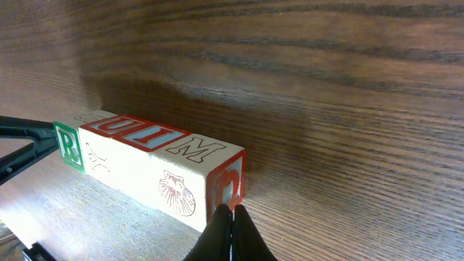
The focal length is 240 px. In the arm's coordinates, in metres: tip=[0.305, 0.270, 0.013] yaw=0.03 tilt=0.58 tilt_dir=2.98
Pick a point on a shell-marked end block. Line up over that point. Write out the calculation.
Shell-marked end block: pixel (182, 191)
Going straight down, the gripper lands at: (255, 189)
Error right in the image ≈ -0.018 m
Error up in the image ≈ 0.009 m
Image right, in the arm's axes = (cos(yaw), sin(yaw)) = (cos(0.03), sin(0.03)) = (1.000, 0.030)
Image up, in the arm's axes = (-sin(yaw), cos(yaw)) = (-0.030, 1.000)
Move = error right · image right + error up · image up = -0.018 · (1.000, 0.030) + 0.009 · (-0.030, 1.000) = (-0.018, 0.008) m
Goal = tip + move = (0.305, 0.270) + (-0.018, 0.008) = (0.287, 0.278) m
Distance to move = √((-0.018)² + 0.008²) = 0.01970 m
Lined up before moving (within 0.02 m)? 0.01970 < 0.02, so yes
